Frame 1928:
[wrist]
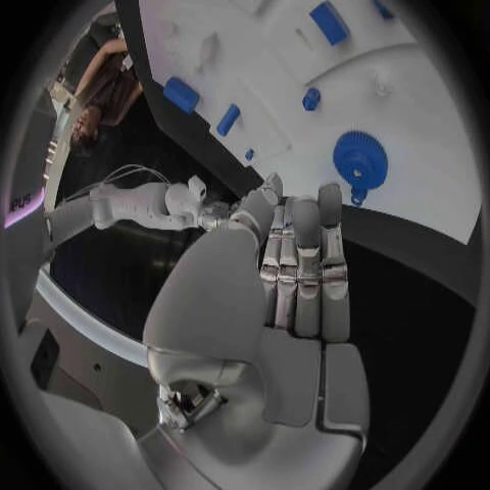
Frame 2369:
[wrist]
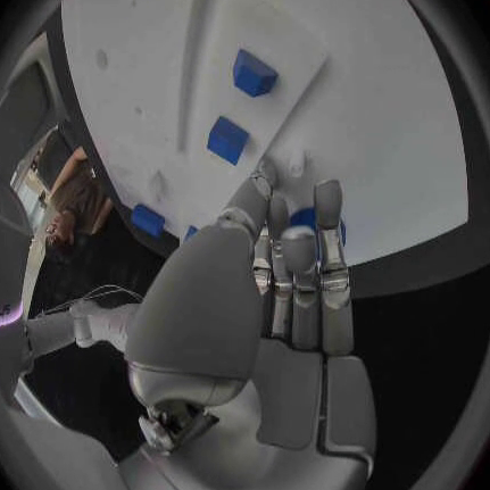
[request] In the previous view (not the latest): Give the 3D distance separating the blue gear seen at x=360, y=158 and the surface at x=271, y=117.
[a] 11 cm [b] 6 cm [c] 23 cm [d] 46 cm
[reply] a
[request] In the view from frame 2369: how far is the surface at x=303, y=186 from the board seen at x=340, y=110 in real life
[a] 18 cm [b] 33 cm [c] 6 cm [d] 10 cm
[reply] c
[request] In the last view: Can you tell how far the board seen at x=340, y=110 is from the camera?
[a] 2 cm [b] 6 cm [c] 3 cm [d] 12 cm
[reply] b
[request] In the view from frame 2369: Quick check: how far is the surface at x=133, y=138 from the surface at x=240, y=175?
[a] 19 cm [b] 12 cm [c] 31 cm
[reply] b
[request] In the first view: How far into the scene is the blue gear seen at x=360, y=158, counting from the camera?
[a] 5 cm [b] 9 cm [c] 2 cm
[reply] b
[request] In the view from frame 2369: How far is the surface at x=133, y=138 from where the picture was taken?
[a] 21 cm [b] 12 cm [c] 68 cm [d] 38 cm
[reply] b
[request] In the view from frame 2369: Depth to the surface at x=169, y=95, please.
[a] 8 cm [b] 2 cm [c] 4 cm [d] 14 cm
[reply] a
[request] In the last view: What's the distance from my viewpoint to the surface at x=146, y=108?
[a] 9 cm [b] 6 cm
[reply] a
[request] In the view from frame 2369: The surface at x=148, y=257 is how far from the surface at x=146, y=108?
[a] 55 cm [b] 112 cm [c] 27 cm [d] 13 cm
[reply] b
